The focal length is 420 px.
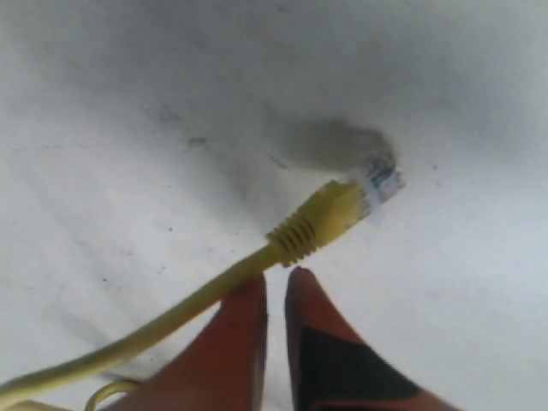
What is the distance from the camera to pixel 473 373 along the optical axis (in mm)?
142

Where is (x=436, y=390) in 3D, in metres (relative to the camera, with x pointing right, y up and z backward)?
(0.058, -0.073, -0.151)

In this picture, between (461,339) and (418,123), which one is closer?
(418,123)

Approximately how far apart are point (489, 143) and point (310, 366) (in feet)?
0.234

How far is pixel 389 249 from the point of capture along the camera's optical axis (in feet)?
0.424

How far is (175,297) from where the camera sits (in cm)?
17.1

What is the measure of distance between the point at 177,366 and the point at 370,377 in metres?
0.032

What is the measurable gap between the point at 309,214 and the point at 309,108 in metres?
0.029

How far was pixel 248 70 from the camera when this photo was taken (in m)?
0.115

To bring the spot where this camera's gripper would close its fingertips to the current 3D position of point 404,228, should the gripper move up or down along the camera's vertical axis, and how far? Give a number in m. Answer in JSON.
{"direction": "up", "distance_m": 0.020}

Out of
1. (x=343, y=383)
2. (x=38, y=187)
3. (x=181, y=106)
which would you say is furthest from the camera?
(x=38, y=187)

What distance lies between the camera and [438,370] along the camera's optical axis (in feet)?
0.480

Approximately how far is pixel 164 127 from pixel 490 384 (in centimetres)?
13.6

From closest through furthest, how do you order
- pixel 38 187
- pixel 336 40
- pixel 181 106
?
1. pixel 336 40
2. pixel 181 106
3. pixel 38 187

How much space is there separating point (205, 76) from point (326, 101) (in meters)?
0.035

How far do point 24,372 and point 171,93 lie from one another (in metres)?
0.211

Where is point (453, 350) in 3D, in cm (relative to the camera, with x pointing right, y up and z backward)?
(6.0, -5.4, -14.0)

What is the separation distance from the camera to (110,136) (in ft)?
0.463

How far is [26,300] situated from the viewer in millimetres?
206

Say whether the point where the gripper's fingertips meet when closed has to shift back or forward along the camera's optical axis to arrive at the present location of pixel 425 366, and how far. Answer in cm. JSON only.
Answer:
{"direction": "forward", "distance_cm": 2.7}

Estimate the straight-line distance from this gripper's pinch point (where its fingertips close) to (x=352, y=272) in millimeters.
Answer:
31

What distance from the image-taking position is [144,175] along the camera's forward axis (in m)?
0.145

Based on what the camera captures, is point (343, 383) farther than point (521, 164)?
No

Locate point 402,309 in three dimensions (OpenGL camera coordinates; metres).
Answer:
(0.043, -0.040, -0.139)

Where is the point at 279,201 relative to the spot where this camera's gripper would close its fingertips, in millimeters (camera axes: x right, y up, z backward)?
(1, 27, -13)

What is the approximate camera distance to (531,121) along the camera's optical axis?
10.0cm

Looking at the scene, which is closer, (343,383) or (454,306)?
(343,383)
